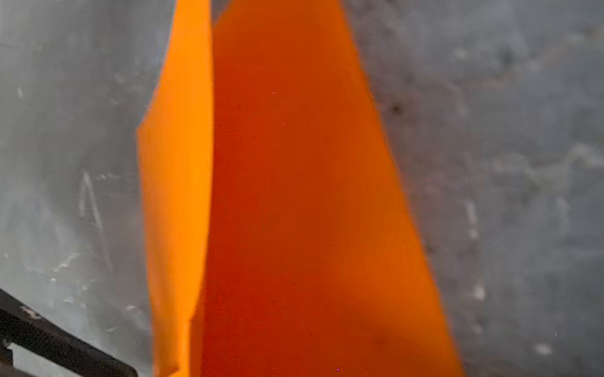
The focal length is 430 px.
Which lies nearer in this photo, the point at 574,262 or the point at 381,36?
the point at 574,262

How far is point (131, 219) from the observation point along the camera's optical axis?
0.18 meters

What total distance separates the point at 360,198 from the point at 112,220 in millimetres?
140

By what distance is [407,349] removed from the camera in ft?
0.28

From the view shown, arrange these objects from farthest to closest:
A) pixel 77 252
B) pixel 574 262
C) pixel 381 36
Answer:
pixel 77 252
pixel 381 36
pixel 574 262

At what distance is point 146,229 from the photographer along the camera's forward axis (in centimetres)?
16.5

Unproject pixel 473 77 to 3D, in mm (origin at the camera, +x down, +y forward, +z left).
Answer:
(-17, 88, -28)

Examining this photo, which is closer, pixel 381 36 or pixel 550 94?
pixel 550 94

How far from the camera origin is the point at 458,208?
0.283 feet

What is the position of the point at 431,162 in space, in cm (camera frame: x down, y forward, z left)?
(-0.4, 9.0, -2.2)

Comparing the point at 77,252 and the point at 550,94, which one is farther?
the point at 77,252

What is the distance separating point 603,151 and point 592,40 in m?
0.01

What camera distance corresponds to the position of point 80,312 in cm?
21.5

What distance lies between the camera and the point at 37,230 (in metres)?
0.29

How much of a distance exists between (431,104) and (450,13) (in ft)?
0.05

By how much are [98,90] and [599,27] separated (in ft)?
0.66

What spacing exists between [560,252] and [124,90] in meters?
0.17

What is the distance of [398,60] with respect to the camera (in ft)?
0.32

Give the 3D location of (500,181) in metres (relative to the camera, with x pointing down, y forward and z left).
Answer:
(0.000, 0.083, -0.031)

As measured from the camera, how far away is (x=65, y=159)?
0.814ft

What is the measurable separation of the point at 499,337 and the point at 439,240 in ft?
0.06

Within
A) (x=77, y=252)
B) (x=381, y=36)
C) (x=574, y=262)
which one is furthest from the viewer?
(x=77, y=252)

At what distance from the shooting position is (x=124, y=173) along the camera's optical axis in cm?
18.5
